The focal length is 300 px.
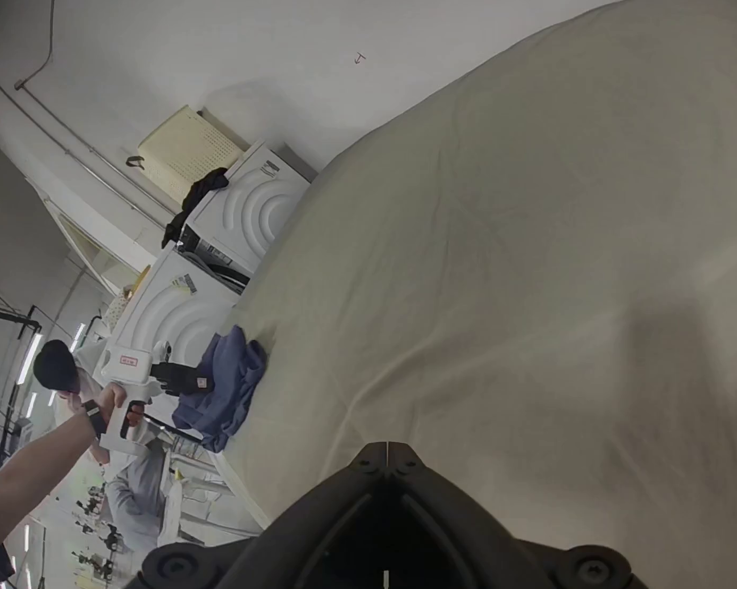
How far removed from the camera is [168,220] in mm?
1692

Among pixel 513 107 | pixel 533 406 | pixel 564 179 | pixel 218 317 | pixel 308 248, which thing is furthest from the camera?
pixel 218 317

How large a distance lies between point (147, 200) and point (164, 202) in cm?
12.3

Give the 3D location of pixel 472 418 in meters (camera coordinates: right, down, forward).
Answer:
(0.057, 0.068, 0.150)

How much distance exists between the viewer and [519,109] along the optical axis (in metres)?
0.32

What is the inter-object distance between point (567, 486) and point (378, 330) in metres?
0.20

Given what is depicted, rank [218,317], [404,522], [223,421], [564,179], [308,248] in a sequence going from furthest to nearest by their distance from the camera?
[218,317] > [308,248] > [223,421] > [564,179] > [404,522]

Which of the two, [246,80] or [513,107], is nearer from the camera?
[513,107]

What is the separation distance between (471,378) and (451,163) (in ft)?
0.97

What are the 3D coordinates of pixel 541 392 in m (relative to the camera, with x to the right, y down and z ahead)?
(0.086, 0.049, 0.129)

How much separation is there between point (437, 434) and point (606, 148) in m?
0.25

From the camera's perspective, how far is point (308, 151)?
139.9 centimetres

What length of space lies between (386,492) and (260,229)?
1.26 m

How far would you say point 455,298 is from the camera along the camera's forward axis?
0.709ft

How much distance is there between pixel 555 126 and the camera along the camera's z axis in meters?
0.24

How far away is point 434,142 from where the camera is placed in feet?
1.52

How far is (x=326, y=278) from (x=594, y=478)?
1.333 feet

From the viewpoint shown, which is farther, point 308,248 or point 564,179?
point 308,248

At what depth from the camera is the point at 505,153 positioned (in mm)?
279

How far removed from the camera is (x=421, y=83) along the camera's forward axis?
91.0cm

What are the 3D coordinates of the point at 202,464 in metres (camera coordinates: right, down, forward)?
(-0.852, 0.829, 1.212)

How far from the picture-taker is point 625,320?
0.11 metres

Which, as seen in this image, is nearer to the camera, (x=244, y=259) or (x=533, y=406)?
(x=533, y=406)
